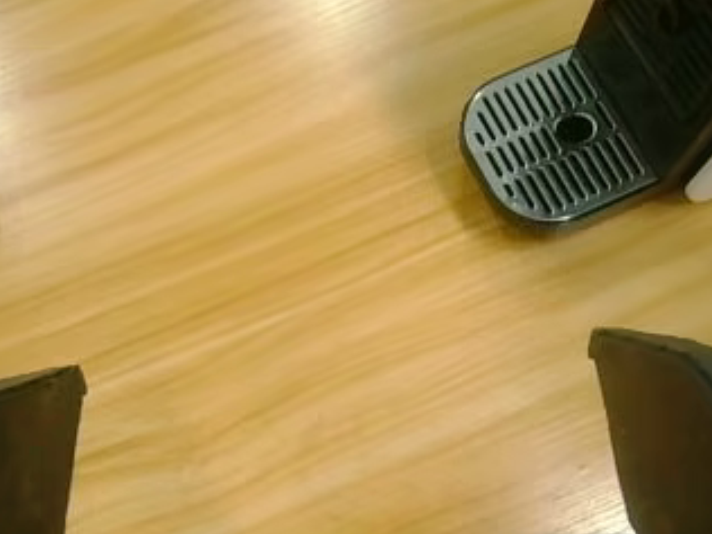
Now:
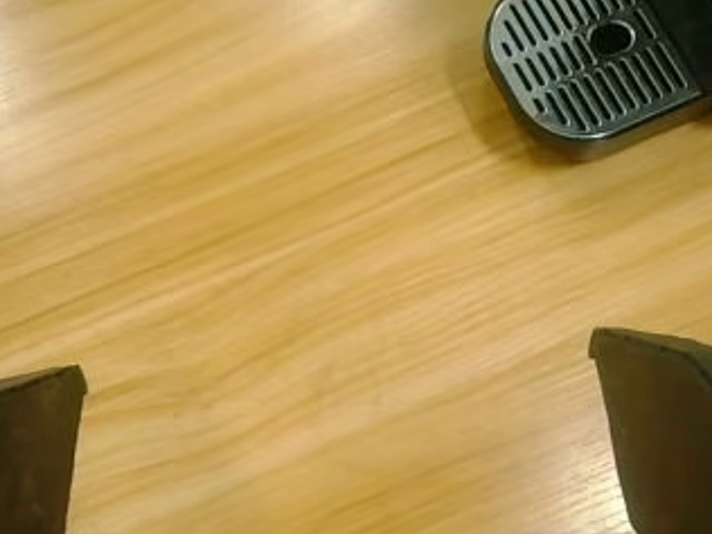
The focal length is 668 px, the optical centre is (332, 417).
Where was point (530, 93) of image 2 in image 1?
[501, 179]
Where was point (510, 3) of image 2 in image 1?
[483, 95]
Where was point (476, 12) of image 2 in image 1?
[453, 101]
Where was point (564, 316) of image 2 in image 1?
[536, 379]
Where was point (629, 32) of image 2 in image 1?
[592, 123]
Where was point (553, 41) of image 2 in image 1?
[522, 131]
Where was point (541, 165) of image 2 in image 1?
[513, 241]
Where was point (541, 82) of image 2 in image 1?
[511, 169]
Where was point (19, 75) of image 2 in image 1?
[32, 153]
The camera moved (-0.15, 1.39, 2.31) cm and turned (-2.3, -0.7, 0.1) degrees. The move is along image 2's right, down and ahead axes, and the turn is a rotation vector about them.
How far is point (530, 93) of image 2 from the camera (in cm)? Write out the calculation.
Match in image 1: (501, 179)
Lens distortion: small
Corrected for the turn = (501, 179) rotated by (2.3, 0.7, -0.1) degrees = (512, 147)
Disparity in y = 147 − 93 = 54 px
Pixels from centre = 147 − 417 = -270 px
Depth = (focal length × move down − pixels from centre × move ahead) ÷ disparity = (668 × 1.39 − (-270) × 2.31) ÷ 54 = (928.52 − (-623.7)) ÷ 54 = 1552.22 ÷ 54 = 28.7 cm
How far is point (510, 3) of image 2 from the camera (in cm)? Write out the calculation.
Match in image 1: (483, 95)
Lens distortion: small
Corrected for the turn = (483, 95) rotated by (2.3, 0.7, -0.1) degrees = (494, 60)
Disparity in y = 60 − 3 = 57 px
Pixels from centre = 60 − 417 = -357 px
Depth = (focal length × move down − pixels from centre × move ahead) ÷ disparity = (668 × 1.39 − (-357) × 2.31) ÷ 57 = (928.52 − (-824.67)) ÷ 57 = 1753.19 ÷ 57 = 30.8 cm
